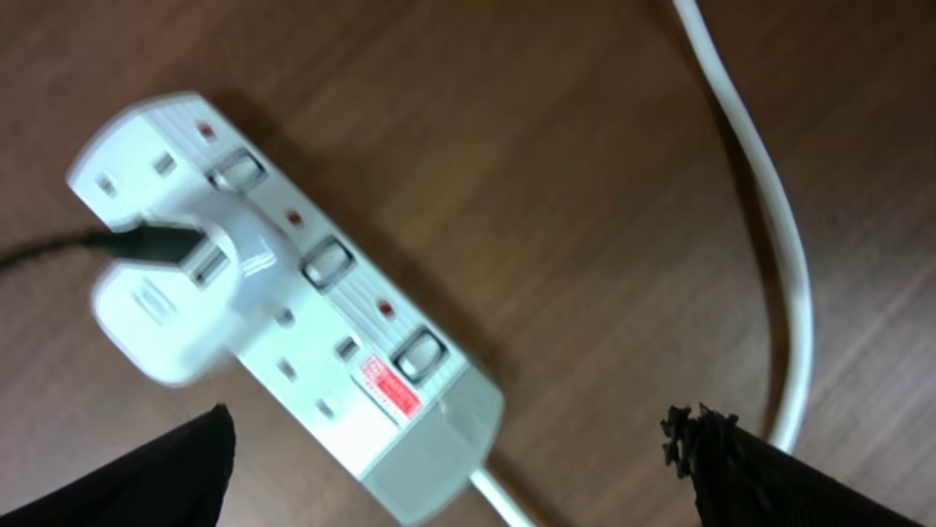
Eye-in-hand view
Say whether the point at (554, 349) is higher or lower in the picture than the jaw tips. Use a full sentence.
In the picture, the point at (554, 349) appears higher than the jaw tips.
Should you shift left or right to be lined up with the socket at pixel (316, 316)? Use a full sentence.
Compared with the jaws, the socket at pixel (316, 316) is off to the left.
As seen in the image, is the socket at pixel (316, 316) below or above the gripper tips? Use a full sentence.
In the image, the socket at pixel (316, 316) is above the gripper tips.
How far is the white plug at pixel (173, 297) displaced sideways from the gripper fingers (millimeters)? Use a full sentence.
For the fingers to line up with the white plug at pixel (173, 297), the hand should shift 100 millimeters left.
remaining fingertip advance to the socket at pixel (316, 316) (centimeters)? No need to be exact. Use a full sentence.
The socket at pixel (316, 316) lies ahead of the gripper tips, along the gripper axis, by 9 centimeters.
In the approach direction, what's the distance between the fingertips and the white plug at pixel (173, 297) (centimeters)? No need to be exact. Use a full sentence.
In the gripper's forward direction, the gap from the tips to the white plug at pixel (173, 297) measures 7 centimeters.
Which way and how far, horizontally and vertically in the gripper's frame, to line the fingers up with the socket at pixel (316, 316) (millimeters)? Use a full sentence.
Aligning the claw with the socket at pixel (316, 316) in the tool frame takes 60 millimeters left and 30 millimeters down.
